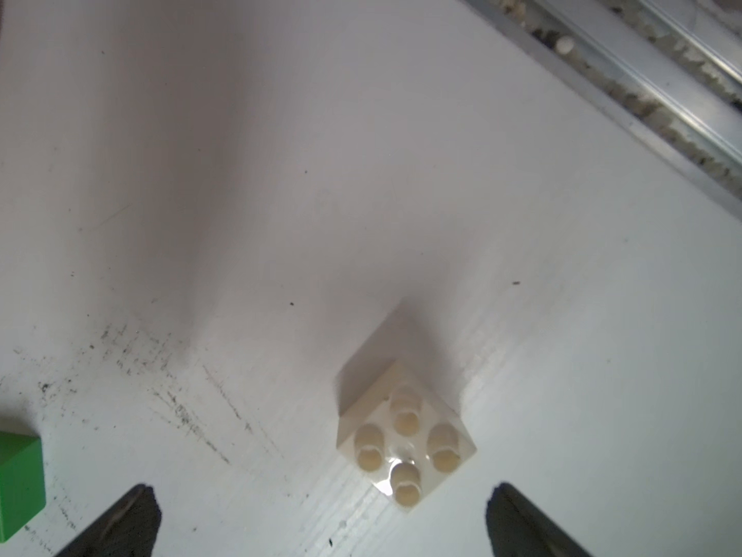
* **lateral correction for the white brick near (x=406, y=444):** Right.
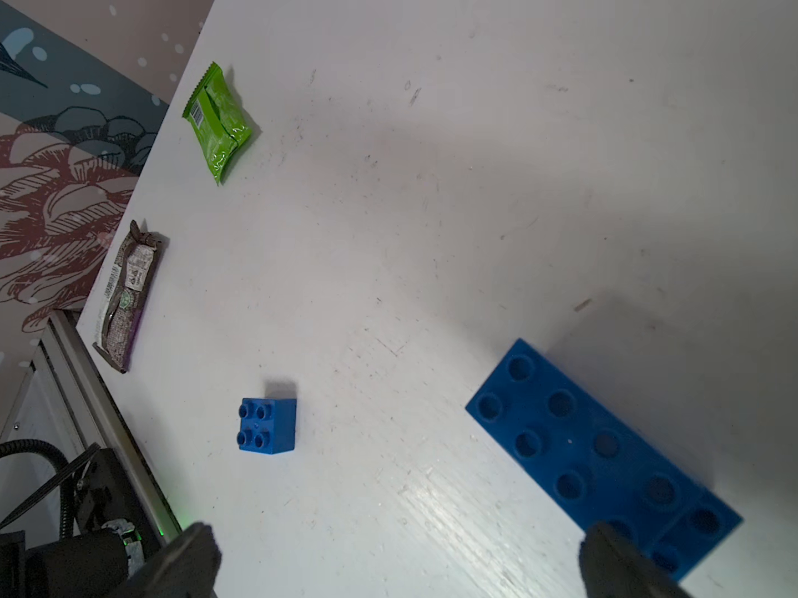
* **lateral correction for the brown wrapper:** Left.
